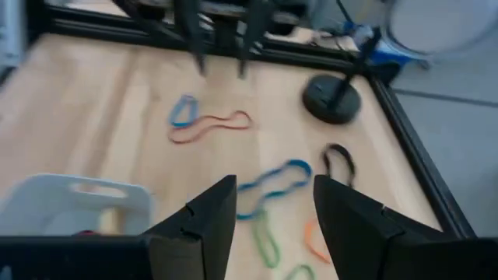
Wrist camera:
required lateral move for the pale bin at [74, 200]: left
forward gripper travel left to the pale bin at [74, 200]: 0.16 metres
